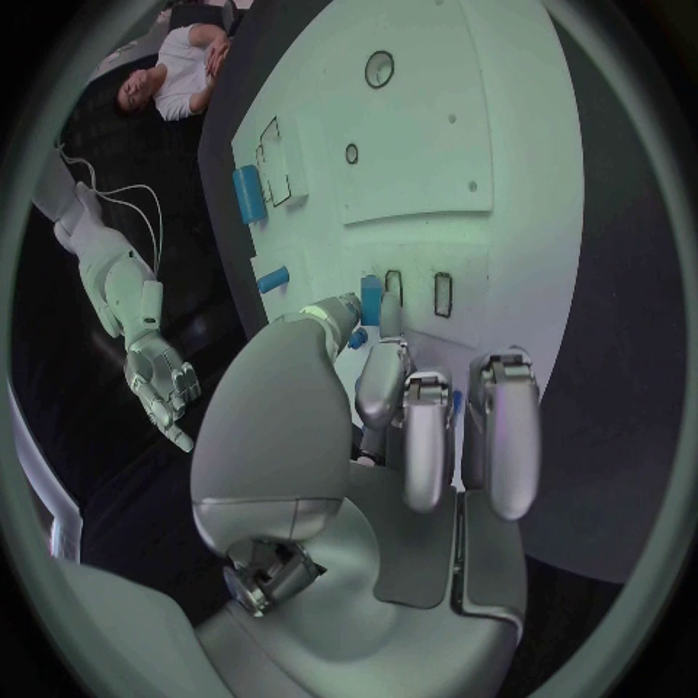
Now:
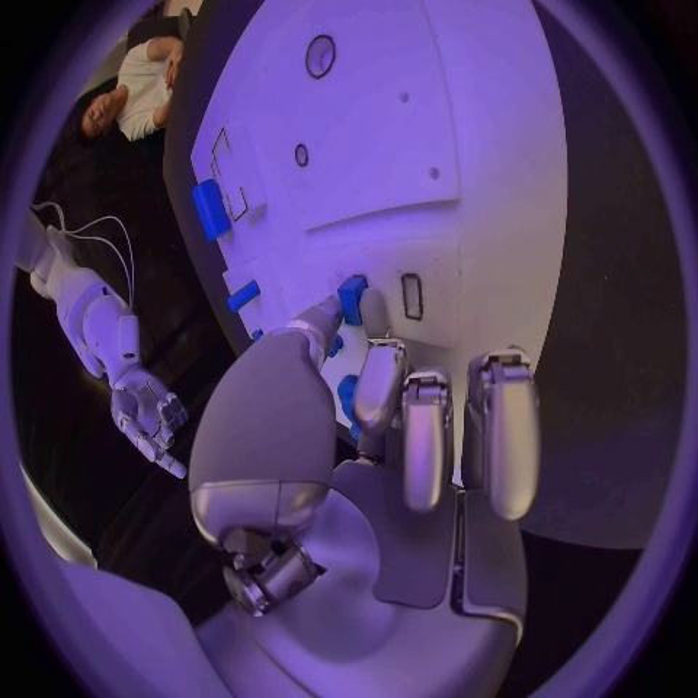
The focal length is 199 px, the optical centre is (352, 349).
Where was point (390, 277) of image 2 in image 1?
[424, 274]
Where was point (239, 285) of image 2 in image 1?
[267, 271]
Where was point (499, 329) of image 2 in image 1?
[519, 334]
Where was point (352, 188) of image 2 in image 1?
[397, 189]
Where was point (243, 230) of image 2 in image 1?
[279, 218]
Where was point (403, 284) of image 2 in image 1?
[436, 282]
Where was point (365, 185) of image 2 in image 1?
[410, 188]
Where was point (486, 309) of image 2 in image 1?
[508, 313]
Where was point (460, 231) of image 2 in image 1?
[490, 240]
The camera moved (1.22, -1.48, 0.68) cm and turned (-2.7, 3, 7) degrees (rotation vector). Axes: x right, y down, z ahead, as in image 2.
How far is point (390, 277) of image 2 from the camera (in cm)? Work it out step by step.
In image 1: (424, 274)
Lens distortion: too large to triangulate
Depth ≈ 11.3 cm
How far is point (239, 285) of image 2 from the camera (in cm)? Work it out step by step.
In image 1: (267, 271)
Lens distortion: too large to triangulate
Depth ≈ 24.8 cm
